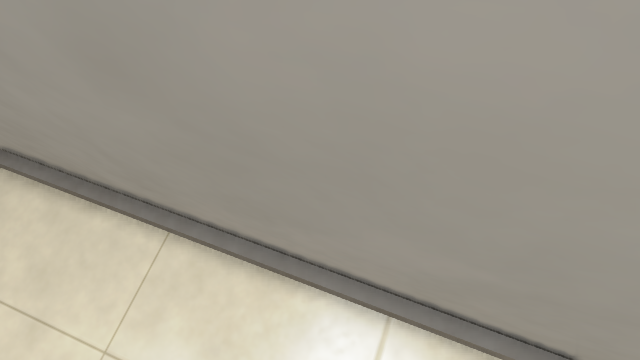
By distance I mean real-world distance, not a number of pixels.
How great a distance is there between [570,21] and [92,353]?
1.097 metres

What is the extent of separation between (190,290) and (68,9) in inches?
31.71

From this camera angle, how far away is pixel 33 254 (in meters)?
1.018

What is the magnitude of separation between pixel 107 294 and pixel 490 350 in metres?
0.893

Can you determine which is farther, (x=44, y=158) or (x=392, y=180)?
(x=44, y=158)

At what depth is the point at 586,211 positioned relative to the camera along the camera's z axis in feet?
0.789

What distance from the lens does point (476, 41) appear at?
6.11 inches

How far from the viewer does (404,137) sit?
0.241 metres

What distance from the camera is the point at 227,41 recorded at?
21.8 cm

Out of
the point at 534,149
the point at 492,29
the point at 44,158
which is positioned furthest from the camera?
the point at 44,158

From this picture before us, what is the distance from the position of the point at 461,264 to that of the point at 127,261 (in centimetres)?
86.4

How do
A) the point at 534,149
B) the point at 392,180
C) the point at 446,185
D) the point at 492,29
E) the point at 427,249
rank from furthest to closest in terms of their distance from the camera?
the point at 427,249 → the point at 392,180 → the point at 446,185 → the point at 534,149 → the point at 492,29

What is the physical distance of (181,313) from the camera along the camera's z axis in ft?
3.022

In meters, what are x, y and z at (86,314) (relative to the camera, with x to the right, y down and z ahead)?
(-0.576, 0.332, 0.941)

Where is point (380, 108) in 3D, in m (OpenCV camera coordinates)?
(0.035, -0.042, 0.222)

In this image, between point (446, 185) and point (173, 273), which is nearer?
point (446, 185)

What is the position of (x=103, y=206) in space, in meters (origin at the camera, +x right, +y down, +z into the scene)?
(-0.590, 0.072, 1.039)

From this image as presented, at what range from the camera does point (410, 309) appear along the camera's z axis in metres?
0.784

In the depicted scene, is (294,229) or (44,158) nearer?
(294,229)

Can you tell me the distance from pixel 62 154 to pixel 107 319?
0.424 metres

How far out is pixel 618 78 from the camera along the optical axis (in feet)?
0.481

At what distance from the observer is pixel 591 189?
0.218 metres

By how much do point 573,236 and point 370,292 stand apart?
22.36 inches
